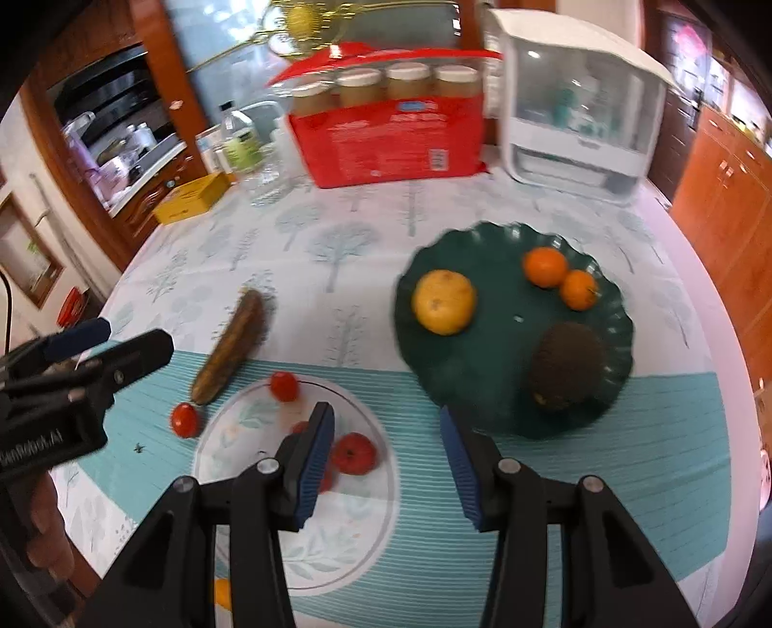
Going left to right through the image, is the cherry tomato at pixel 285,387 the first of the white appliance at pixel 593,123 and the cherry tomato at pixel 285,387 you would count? Yes.
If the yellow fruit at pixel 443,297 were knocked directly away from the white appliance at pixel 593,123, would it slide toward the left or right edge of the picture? Left.
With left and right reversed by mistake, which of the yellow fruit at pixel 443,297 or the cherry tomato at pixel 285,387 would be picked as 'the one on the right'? The cherry tomato.
